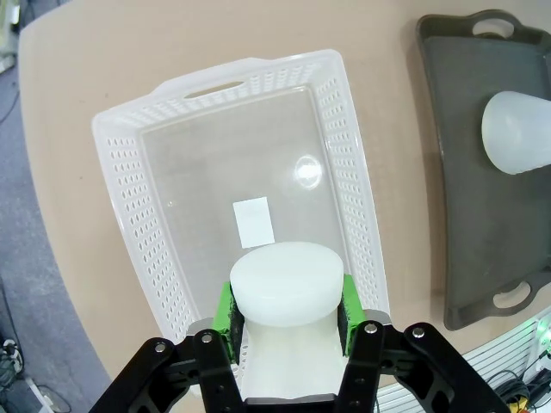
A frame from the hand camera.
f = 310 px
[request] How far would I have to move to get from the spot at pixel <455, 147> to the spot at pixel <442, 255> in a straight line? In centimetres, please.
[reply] 13.2
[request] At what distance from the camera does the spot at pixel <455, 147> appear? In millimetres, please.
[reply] 320
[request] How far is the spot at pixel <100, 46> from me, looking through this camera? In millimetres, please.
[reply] 275
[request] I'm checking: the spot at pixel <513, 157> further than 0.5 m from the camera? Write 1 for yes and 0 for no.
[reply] 0
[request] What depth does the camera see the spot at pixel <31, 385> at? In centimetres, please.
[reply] 133.5
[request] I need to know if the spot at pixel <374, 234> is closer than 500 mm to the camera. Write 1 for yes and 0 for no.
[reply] 1
